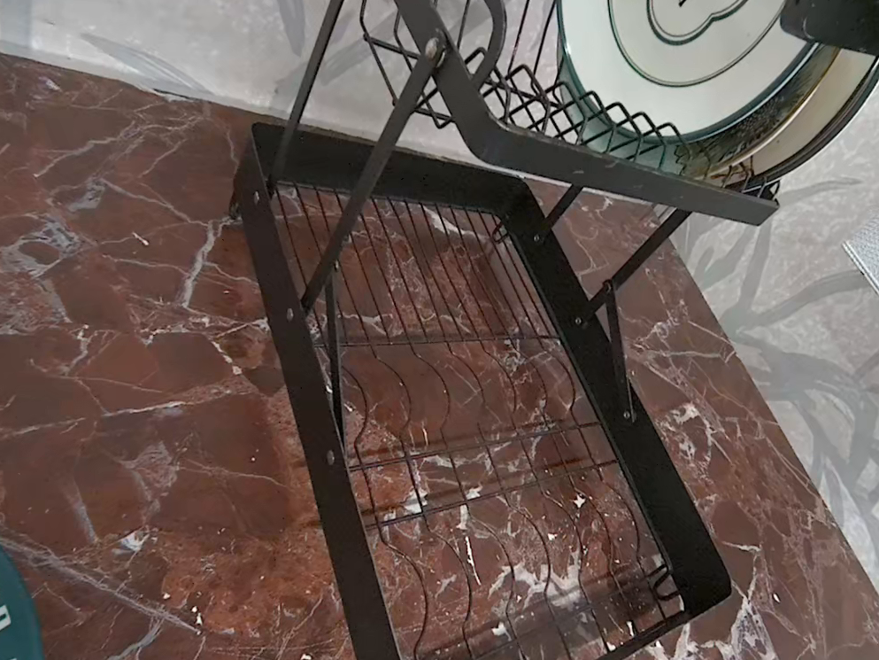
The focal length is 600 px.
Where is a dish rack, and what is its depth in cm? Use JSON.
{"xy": [519, 539], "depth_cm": 45.7}
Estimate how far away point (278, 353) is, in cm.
42.8
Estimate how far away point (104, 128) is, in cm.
44.9
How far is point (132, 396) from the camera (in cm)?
35.8
